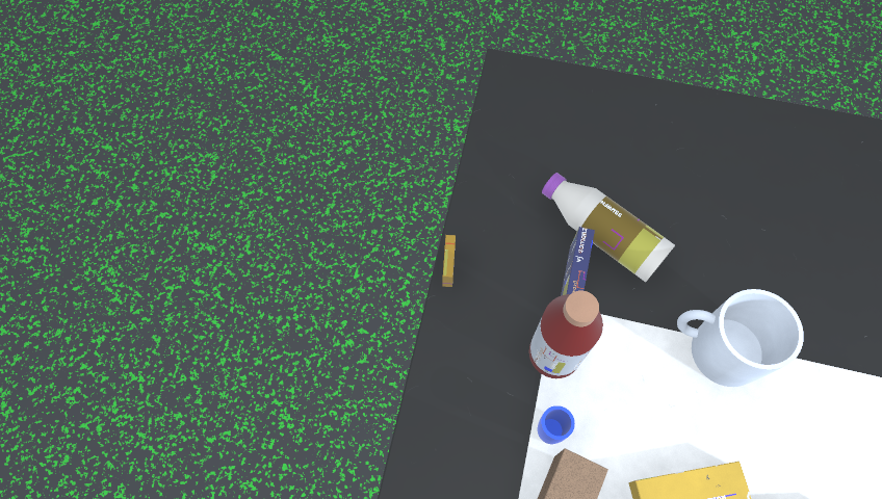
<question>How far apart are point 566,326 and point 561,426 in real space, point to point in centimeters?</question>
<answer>15.0</answer>
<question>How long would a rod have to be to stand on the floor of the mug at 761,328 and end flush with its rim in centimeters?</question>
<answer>8.1</answer>
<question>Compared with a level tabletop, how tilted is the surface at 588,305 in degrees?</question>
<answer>0</answer>
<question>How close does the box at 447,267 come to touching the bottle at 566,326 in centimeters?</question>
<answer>10.8</answer>
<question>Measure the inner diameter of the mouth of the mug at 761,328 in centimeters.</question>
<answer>7.3</answer>
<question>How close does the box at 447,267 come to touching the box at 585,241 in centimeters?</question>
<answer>12.2</answer>
